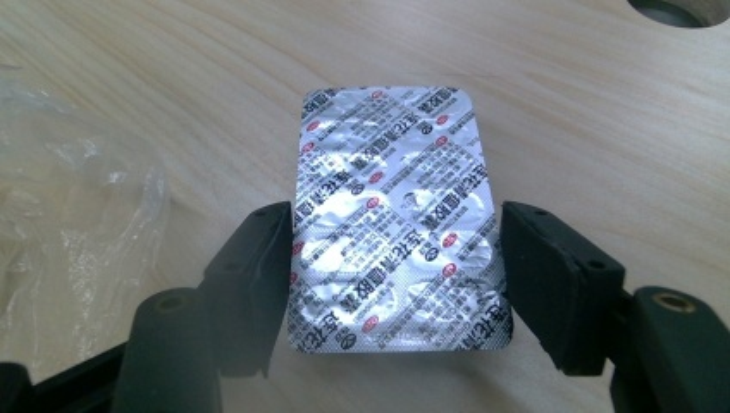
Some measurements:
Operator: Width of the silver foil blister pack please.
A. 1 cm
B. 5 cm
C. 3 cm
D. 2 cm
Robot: B
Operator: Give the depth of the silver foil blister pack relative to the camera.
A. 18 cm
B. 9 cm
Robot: B
